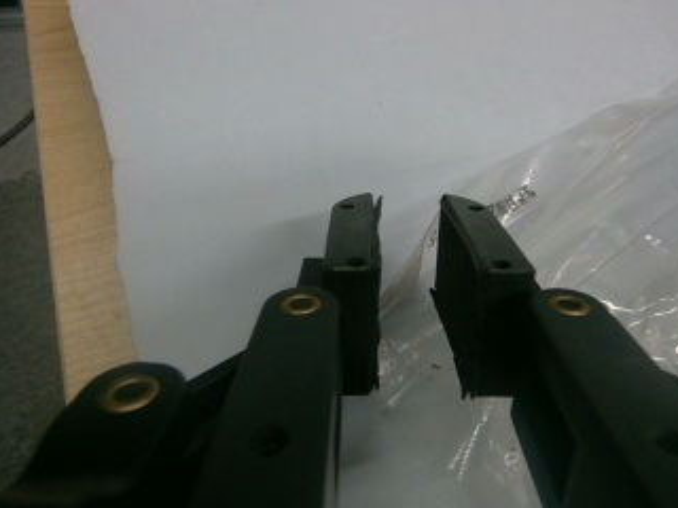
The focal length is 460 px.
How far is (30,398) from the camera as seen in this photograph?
2.293 ft

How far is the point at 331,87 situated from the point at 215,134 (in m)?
0.037

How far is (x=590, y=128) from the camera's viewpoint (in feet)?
0.474

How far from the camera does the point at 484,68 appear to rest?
149 mm

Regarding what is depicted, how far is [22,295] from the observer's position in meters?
0.761

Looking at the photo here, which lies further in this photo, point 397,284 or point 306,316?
point 397,284

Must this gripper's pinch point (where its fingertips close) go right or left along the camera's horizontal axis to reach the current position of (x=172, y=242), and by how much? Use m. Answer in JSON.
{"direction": "left", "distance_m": 0.051}

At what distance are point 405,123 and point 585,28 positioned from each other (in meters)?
0.096

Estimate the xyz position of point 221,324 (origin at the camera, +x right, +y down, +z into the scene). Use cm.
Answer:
(-2.5, 1.5, 10.1)

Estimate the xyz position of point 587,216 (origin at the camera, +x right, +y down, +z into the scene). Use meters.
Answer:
(0.068, -0.010, 0.120)

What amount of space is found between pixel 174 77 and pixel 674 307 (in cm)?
14.6

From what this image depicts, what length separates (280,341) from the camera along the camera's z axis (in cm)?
6.6

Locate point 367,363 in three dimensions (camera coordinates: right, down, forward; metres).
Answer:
(0.005, 0.019, 0.081)

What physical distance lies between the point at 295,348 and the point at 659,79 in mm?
178

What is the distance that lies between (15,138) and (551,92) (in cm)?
100.0

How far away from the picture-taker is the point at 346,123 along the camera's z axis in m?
0.130

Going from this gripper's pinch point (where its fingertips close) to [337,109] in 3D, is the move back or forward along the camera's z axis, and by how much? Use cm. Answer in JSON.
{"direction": "forward", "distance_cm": 2.5}

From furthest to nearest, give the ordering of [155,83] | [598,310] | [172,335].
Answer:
[155,83]
[172,335]
[598,310]

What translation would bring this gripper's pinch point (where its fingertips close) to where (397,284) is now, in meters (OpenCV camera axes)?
(0.000, 0.012, 0.000)

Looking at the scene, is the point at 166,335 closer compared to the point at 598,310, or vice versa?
the point at 598,310

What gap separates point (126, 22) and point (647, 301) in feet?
0.530

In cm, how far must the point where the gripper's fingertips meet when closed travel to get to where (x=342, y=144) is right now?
3.4

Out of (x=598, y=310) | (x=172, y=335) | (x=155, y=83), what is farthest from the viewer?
(x=155, y=83)

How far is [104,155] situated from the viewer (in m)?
0.130

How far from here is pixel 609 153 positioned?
13.7 cm

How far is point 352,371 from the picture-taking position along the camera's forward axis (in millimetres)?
82

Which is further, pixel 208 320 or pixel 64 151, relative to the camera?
pixel 64 151
